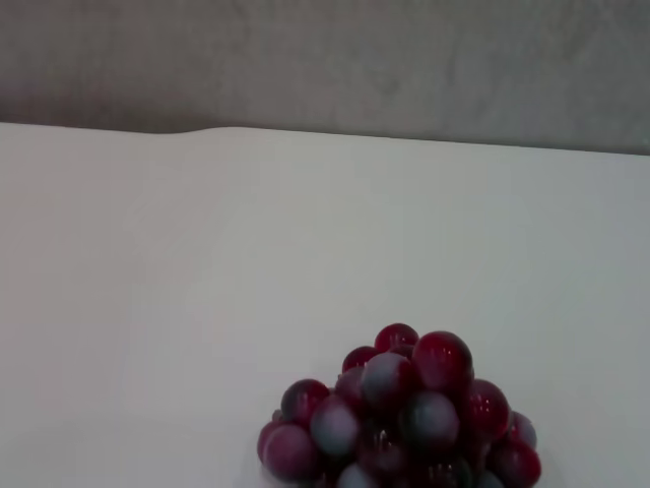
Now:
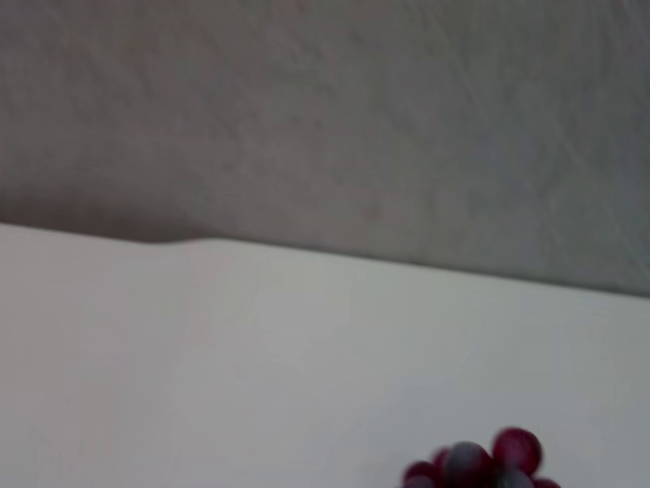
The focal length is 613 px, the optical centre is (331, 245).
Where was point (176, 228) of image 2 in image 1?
[184, 118]
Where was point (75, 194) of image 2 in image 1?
[78, 88]
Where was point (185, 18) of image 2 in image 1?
out of view
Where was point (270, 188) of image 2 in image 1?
[278, 66]
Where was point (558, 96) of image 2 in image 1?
out of view
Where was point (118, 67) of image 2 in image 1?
out of view
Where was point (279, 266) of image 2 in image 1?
[293, 149]
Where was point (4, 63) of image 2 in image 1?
out of view
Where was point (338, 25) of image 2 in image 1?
out of view
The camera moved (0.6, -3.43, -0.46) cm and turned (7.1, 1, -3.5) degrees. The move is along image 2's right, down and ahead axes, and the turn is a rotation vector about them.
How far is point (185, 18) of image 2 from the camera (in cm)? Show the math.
Same point in image 1: out of view, so can't triangulate
Estimated depth ≈ 42.6 cm
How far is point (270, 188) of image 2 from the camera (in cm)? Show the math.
Same point in image 1: (278, 66)
Lens distortion: small
With the camera's turn undone = (278, 66) rotated by (-7.1, -1, 3.5) degrees = (277, 143)
Parallax in y = 143 - 188 = -45 px
Pixels from centre = 143 - 245 = -102 px
Depth = (focal length · move down - pixels from centre · move ahead) / parallax = (613 · (-3.43) - (-102) · (-0.46)) / (-45) = (-2102.59 - 46.92) / (-45) = -2149.51 / (-45) = 47.8 cm
